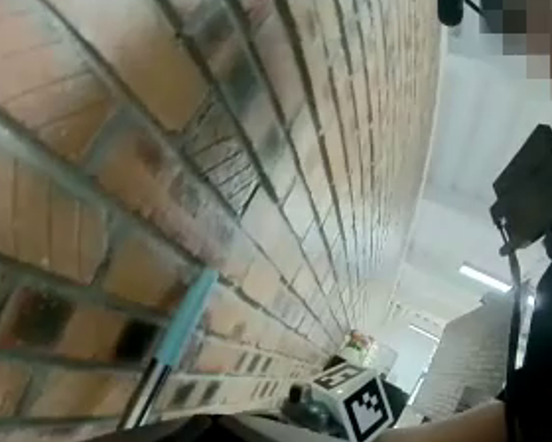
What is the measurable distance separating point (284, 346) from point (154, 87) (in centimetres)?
59.5

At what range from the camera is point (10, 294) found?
12.7cm

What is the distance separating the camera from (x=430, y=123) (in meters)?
1.722

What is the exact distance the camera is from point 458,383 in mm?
1542

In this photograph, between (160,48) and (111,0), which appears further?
(160,48)

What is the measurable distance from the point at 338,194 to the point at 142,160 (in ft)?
1.449

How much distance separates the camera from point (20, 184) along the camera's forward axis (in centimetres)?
12.3

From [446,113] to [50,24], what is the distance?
2671 millimetres

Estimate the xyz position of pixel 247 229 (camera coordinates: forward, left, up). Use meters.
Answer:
(0.341, 0.032, -0.010)

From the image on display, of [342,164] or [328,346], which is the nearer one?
[342,164]

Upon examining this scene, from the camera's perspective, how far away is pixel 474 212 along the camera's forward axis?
9.334 ft

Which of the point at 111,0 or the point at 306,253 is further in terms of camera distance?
the point at 306,253

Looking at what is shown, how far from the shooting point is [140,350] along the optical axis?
24.0cm

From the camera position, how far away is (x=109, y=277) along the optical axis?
191 millimetres

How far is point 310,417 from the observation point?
26.9 cm

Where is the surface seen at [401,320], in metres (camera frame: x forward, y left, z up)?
(6.257, -2.804, -2.089)

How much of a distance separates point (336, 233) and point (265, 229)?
320mm
